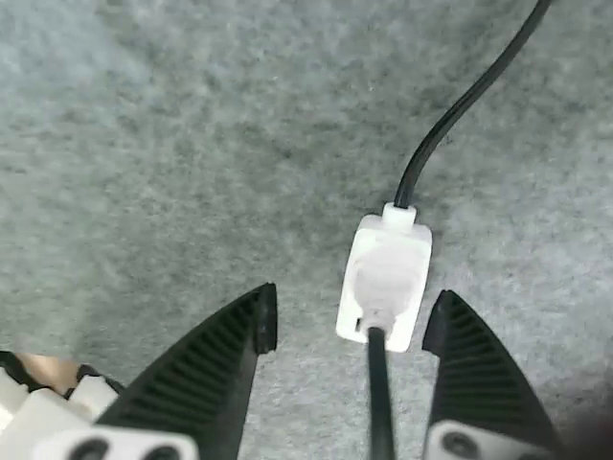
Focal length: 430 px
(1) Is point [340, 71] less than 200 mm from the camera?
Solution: Yes
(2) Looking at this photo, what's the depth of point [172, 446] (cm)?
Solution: 7.4
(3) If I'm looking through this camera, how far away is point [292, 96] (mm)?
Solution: 155
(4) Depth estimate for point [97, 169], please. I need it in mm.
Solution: 172
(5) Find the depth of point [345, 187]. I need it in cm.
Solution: 17.1
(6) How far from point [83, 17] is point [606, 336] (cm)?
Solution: 25.3
